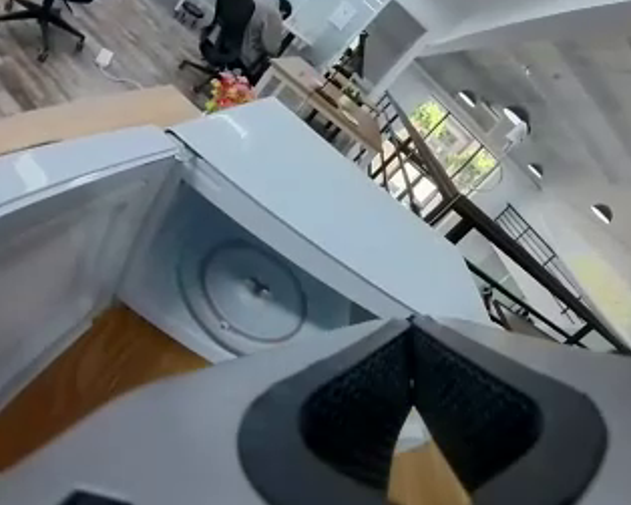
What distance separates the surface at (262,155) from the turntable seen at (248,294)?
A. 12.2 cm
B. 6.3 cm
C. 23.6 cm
C
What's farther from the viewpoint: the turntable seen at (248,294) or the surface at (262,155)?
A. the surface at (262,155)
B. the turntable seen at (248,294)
B
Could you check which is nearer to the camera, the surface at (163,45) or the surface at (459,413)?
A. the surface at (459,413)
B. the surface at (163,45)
A
